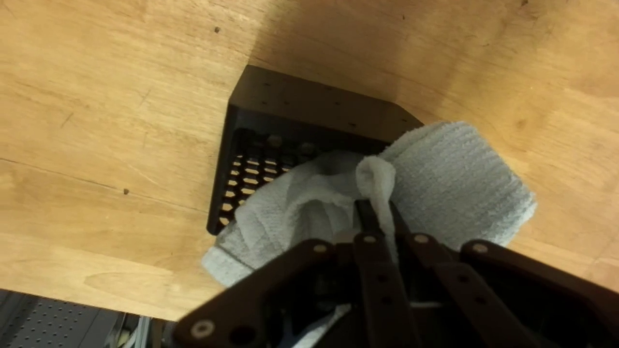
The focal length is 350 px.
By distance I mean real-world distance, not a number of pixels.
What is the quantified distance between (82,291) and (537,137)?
19.07 inches

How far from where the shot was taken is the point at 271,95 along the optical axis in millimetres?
213

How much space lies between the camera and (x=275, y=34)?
283 mm

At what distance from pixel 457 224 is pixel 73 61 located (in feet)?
0.98

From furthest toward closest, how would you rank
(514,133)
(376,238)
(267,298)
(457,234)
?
(514,133) → (457,234) → (376,238) → (267,298)

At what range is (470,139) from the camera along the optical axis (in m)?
0.17

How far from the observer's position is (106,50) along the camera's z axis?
0.28 metres

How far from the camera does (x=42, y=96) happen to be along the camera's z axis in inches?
11.24

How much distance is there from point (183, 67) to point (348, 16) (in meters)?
0.14

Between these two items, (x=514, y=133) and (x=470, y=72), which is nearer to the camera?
(x=470, y=72)

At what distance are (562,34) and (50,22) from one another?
0.41 m

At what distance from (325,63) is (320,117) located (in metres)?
0.11

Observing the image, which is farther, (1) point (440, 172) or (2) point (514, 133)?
(2) point (514, 133)

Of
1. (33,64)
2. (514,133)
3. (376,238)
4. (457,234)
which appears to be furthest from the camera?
(514,133)

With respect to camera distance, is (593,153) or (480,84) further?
(593,153)

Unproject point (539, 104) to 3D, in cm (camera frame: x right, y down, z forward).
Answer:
(21.3, -6.7, 33.0)

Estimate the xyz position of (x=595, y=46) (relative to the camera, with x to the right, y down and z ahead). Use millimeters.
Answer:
(249, -114, 311)

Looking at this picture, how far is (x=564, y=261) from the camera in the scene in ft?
1.37

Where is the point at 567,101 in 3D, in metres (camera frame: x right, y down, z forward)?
(0.240, -0.070, 0.332)

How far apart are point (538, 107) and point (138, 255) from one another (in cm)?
41.3

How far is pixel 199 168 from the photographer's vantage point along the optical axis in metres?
0.33

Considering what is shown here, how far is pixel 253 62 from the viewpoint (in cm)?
29.0

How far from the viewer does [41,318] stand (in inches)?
36.21
